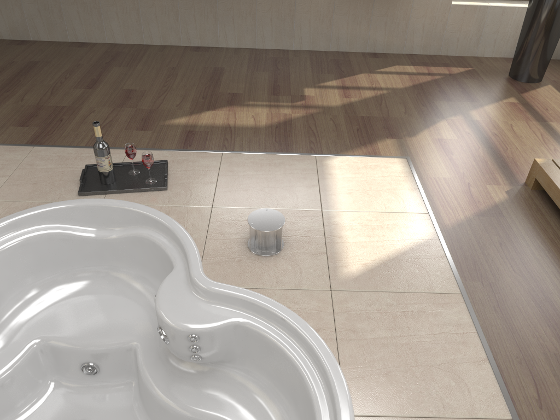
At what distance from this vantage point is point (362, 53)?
13.0ft

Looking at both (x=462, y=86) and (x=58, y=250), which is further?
(x=462, y=86)

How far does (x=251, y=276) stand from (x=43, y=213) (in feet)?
3.24

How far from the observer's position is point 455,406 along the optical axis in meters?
1.45

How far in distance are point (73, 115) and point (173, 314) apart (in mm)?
1702

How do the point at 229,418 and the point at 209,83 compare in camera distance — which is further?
the point at 209,83

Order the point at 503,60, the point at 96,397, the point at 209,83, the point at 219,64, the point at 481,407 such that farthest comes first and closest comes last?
1. the point at 503,60
2. the point at 219,64
3. the point at 209,83
4. the point at 96,397
5. the point at 481,407

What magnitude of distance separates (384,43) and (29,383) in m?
3.40

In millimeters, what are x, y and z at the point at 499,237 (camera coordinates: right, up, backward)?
(950, -120, -2099)

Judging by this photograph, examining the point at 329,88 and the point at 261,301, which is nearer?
the point at 261,301

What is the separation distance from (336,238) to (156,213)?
0.79 m

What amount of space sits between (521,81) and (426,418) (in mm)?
2994

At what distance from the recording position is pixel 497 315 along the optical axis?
5.71ft

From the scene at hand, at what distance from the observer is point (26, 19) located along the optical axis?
151 inches

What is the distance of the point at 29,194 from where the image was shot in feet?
7.32

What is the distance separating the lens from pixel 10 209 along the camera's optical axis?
214cm

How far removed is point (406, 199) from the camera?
7.57 ft

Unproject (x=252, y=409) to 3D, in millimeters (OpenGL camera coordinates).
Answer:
(-102, -752, -1831)

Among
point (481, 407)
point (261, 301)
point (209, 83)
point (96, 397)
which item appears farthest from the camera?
point (209, 83)

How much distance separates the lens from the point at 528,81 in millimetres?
3559

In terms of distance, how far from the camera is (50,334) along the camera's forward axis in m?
2.08

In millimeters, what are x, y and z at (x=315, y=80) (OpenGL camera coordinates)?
(252, 923, -3460)

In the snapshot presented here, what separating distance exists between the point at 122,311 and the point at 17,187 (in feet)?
2.53
